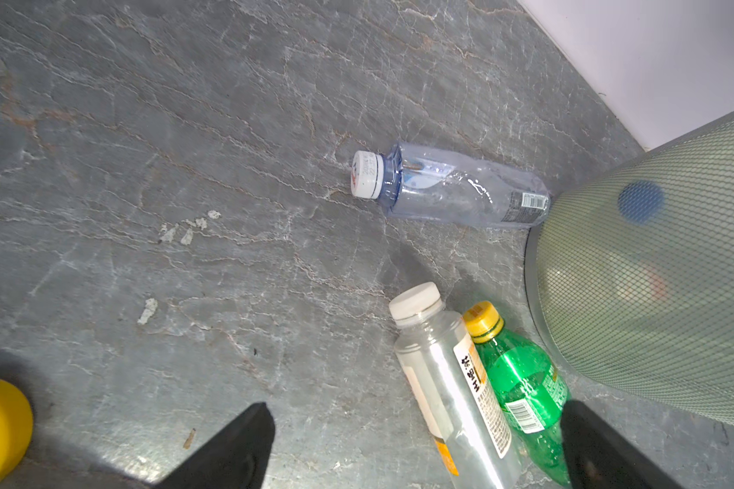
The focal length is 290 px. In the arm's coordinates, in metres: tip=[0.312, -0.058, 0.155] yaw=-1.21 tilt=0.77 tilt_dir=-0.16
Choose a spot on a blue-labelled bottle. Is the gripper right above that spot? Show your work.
Blue-labelled bottle: at (423, 182)
Spot straight below the gripper: (324, 359)
Error right in the picture ≈ 0.057 m
Error up in the picture ≈ 0.123 m
Picture right, in the arm's axes = (cos(yaw), sin(yaw)) = (cos(-1.21), sin(-1.21)) = (0.353, -0.936)
Picture up, in the arm's axes = (-sin(yaw), cos(yaw)) = (0.936, 0.353)
Move = error right · picture right + error up · picture up = 0.057 · (0.353, -0.936) + 0.123 · (0.936, 0.353) = (0.135, -0.010) m
Goal = tip + move = (0.312, -0.058) + (0.135, -0.010) = (0.447, -0.068) m
Length of the move = √(0.135² + (-0.010)²) = 0.135 m
Lined up (within 0.02 m)? 0.135 ≥ 0.02, so no
